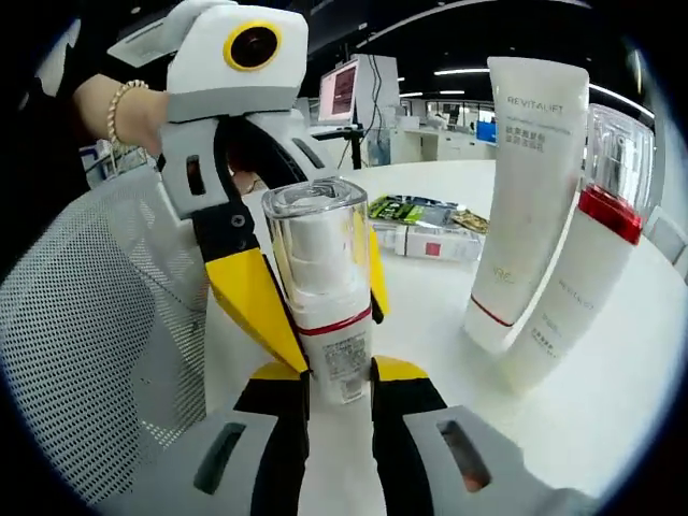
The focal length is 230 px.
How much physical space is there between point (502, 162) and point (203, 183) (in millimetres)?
144

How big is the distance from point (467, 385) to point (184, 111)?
0.736ft

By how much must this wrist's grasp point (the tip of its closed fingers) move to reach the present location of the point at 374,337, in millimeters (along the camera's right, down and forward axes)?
(14, 3, 35)

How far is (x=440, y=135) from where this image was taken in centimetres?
245.9

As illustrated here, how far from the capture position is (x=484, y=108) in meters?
3.716

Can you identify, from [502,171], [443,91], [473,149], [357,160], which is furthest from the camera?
[443,91]

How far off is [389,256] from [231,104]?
0.212 meters

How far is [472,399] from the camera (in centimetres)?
10.6

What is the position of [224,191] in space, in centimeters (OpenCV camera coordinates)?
(-4.7, -2.7, 8.0)

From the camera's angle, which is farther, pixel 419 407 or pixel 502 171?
pixel 502 171

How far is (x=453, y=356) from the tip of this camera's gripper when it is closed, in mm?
71

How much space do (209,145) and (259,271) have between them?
6.7 centimetres

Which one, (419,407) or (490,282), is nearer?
(419,407)

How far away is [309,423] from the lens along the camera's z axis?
4.33 inches

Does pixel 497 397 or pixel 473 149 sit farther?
pixel 473 149

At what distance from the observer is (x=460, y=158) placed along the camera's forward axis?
2293mm

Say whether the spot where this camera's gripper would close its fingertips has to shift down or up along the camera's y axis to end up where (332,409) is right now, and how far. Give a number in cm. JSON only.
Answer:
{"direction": "down", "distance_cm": 3.7}

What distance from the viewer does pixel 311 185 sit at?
0.270 feet

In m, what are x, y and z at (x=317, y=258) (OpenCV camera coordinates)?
(-0.007, 0.000, 0.069)

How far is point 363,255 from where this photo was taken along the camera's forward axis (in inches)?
3.01

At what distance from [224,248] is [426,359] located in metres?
0.141

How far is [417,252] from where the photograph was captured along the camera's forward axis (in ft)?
0.765

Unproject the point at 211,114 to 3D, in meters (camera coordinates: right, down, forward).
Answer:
(-0.066, -0.074, 0.085)

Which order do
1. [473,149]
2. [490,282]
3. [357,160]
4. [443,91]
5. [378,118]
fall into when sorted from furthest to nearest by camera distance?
[443,91], [378,118], [473,149], [357,160], [490,282]

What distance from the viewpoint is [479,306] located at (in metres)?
0.131

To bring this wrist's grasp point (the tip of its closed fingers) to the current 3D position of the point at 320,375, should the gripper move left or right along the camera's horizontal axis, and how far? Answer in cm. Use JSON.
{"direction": "left", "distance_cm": 2.0}

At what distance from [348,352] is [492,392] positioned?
0.111 m
